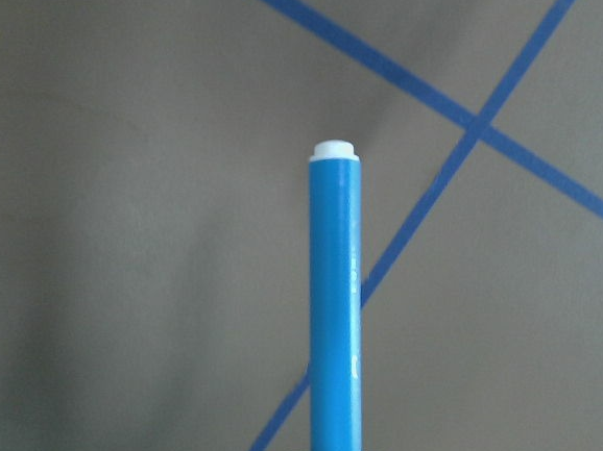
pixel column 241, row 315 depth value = 0.292 m
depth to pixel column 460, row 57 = 0.262 m
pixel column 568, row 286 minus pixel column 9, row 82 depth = 0.114 m
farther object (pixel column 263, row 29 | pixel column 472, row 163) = Pixel column 472, row 163
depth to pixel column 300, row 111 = 0.255 m
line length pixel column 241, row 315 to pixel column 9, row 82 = 0.173 m
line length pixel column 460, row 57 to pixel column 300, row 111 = 0.092 m
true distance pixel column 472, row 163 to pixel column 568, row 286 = 0.126 m
